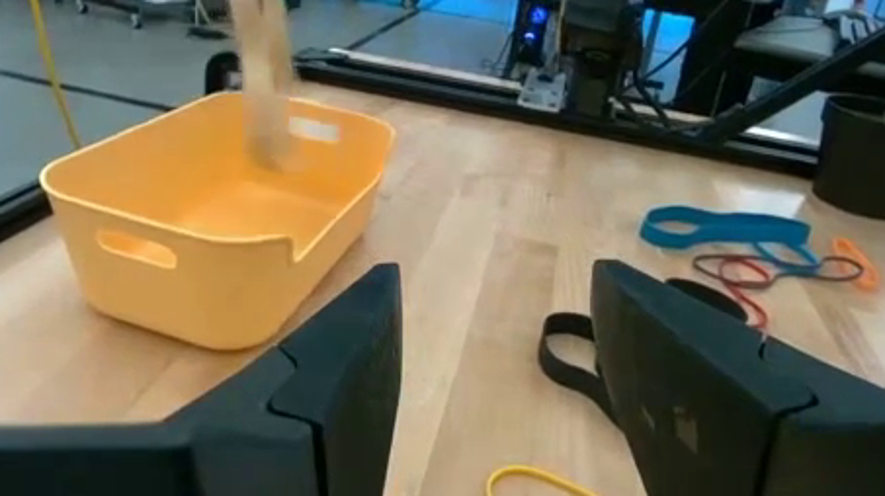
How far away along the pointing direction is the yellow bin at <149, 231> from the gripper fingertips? 16.6 centimetres.
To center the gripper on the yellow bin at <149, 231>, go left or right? Left.
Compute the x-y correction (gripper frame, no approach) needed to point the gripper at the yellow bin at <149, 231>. Left 14.2 centimetres, down 7.0 centimetres.
